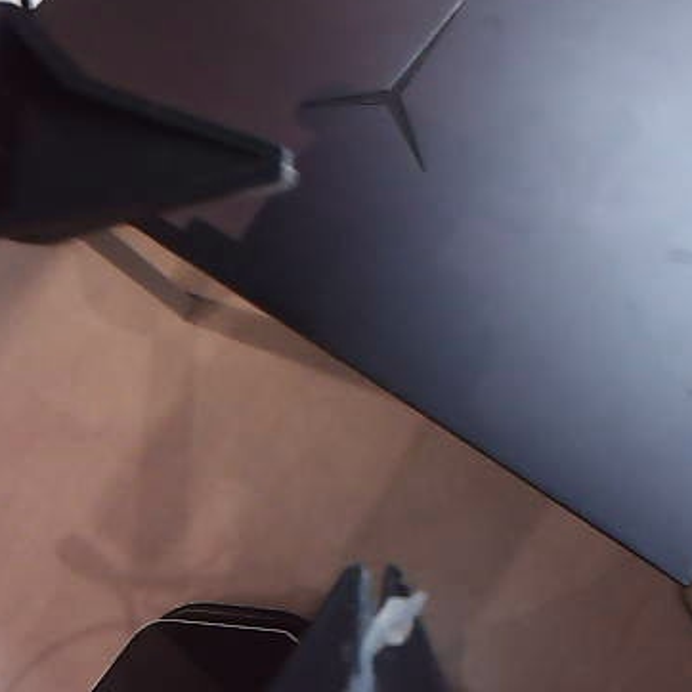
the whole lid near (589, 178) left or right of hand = right
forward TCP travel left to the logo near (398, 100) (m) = 0.254
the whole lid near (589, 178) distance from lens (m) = 0.302
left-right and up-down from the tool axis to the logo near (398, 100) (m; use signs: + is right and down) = (-0.016, 0.052)
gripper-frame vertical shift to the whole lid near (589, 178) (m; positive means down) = 0.061
